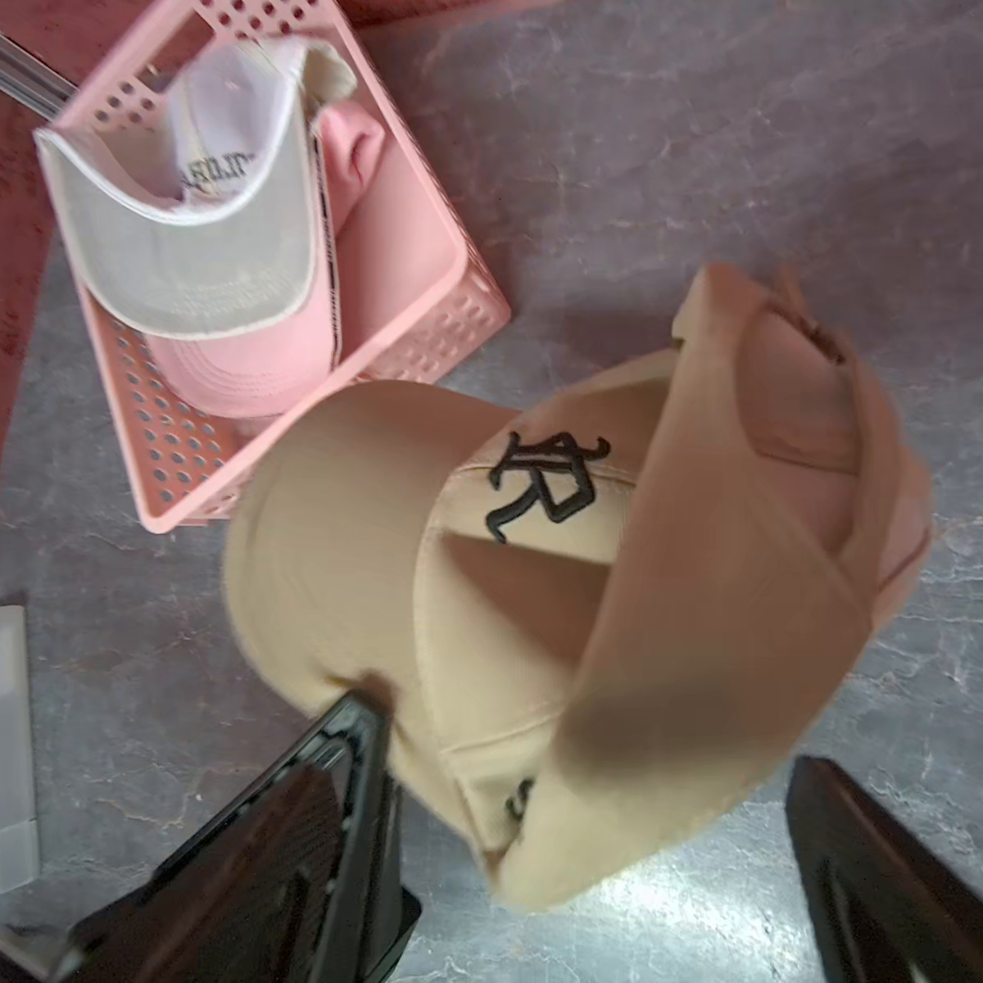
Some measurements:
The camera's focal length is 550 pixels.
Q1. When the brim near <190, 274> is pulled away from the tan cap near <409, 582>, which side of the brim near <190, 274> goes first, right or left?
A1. left

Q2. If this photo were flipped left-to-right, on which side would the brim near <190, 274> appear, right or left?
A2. right

